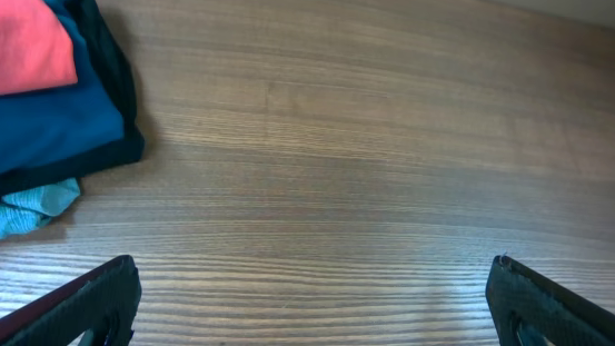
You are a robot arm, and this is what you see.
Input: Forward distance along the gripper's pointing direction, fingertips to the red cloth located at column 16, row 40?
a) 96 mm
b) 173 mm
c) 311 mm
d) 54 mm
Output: b) 173 mm
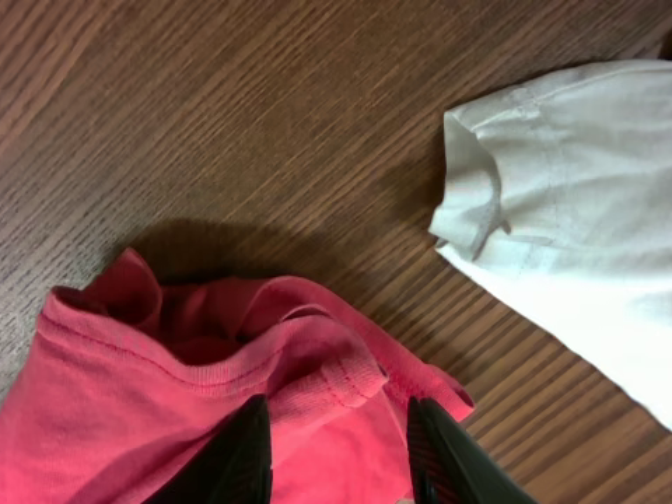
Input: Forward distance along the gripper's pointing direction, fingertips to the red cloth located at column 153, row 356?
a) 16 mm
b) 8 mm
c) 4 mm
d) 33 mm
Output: d) 33 mm
